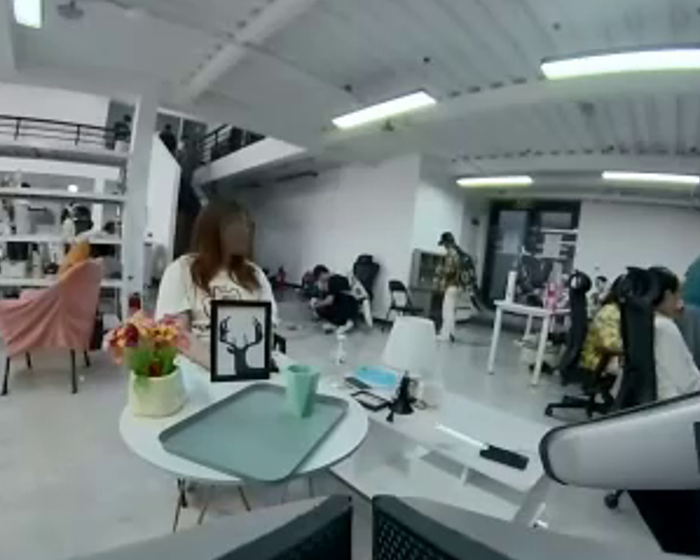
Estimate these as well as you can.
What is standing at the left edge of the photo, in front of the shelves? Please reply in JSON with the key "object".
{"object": "armchair"}

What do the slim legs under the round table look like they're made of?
Probably metal

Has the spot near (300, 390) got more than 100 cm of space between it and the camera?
No

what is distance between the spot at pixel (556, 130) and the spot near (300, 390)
468 cm

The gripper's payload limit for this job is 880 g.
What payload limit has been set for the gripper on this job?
The gripper's payload limit is 880 g.

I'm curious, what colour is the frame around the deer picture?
The frame around the deer picture is black.

